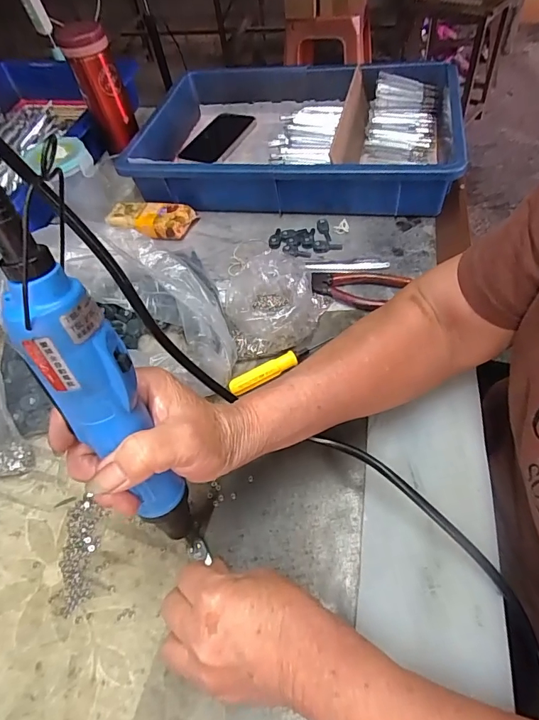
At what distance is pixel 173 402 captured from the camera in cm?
25.0

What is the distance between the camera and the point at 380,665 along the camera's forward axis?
0.791 ft

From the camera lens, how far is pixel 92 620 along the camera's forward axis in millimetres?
328

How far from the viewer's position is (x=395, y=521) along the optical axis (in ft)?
1.060

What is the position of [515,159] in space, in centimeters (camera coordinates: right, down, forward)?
(86.9, -70.9, 142.9)

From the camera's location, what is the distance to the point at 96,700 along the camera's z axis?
0.302 metres

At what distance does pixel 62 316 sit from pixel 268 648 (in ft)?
0.689

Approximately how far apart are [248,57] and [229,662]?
2.358 m

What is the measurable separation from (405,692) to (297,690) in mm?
57

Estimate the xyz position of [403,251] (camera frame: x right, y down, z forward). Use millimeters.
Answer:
(155, -127, 483)

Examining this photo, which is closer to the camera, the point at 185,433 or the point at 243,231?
the point at 185,433

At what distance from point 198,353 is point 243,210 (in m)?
0.248

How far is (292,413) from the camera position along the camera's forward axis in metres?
0.291

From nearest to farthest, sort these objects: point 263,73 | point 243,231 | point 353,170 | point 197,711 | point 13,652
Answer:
point 197,711 < point 13,652 < point 353,170 < point 243,231 < point 263,73

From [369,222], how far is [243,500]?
35.9 centimetres

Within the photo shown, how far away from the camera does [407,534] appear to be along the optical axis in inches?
12.49

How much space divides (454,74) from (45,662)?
742mm

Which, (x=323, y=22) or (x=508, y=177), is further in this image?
(x=508, y=177)

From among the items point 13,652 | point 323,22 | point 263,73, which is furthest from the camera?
point 323,22

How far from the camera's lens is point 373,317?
0.326 m

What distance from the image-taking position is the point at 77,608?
0.333 metres

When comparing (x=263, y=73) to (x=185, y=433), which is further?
(x=263, y=73)

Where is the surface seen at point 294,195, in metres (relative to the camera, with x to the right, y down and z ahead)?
(0.031, -0.204, 0.512)
